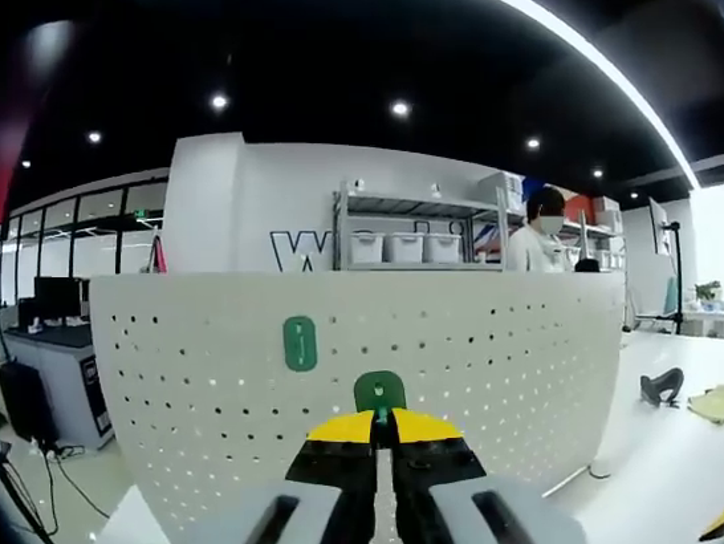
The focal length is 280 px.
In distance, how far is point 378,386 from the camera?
0.411ft

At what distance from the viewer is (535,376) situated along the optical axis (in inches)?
10.30

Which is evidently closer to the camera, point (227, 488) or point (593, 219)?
point (227, 488)

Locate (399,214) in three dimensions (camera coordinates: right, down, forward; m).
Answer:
(0.371, -0.573, 2.727)

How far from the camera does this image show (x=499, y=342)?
0.823 feet

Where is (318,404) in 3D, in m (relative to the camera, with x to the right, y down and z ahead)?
(-0.037, 0.109, 0.213)

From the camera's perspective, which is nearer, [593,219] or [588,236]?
[588,236]

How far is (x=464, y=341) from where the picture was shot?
242mm

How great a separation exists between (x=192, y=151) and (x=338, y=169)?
4.933 feet

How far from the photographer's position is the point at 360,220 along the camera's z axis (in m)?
2.720

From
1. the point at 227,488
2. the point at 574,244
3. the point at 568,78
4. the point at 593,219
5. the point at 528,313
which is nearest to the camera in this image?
the point at 227,488

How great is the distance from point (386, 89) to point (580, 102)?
204.3cm

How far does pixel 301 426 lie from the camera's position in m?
0.209

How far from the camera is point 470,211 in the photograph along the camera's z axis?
2649 millimetres

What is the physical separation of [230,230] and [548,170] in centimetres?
412.2

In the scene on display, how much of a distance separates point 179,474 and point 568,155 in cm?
435.6

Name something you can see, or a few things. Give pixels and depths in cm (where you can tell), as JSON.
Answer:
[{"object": "white perforated mounting plate", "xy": [478, 354], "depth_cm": 24.5}, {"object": "white table", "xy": [662, 473]}]

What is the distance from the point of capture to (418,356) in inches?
9.14
